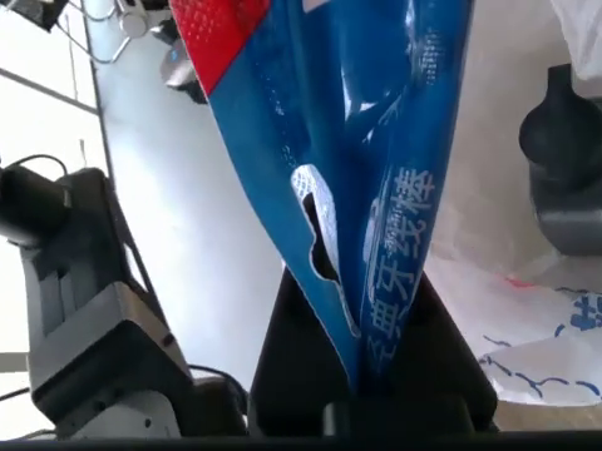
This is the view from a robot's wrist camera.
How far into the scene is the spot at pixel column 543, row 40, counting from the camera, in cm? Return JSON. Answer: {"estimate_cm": 28.4}
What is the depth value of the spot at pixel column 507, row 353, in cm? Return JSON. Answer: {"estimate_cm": 20.9}
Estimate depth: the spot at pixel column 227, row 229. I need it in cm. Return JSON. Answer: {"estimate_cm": 161.2}
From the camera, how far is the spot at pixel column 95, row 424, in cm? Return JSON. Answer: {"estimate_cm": 38.2}
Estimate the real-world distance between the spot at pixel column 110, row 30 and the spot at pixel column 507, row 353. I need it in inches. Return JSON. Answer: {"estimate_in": 123.9}
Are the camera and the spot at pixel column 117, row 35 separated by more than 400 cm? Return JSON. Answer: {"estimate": false}
